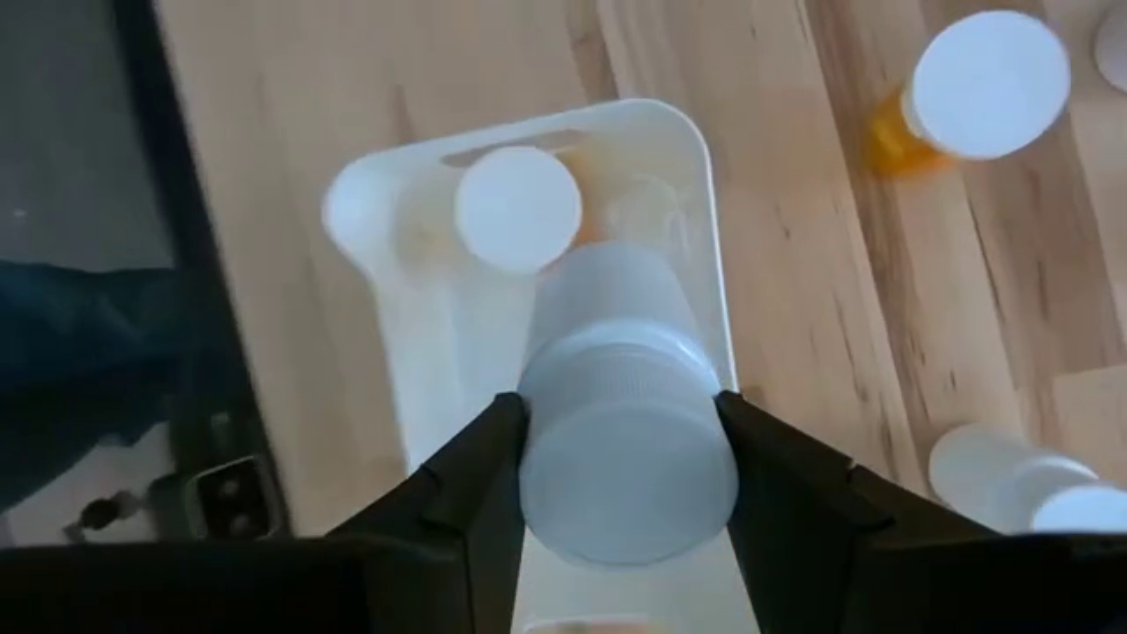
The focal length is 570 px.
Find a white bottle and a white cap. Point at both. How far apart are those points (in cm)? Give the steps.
White bottle: pixel (1018, 486), depth ~ 19.2 cm
White cap: pixel (988, 94), depth ~ 18.1 cm
Difference in the image plane ~ 13.1 cm
Depth difference = 19.2 - 18.1 = 1.1 cm
Distance = sqrt(difference in the image plane**2 + depth difference**2) = sqrt(13.1**2 + 1.1**2) = 13.1 cm
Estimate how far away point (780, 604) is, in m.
0.077
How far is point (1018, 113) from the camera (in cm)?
18.0
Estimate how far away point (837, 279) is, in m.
0.253
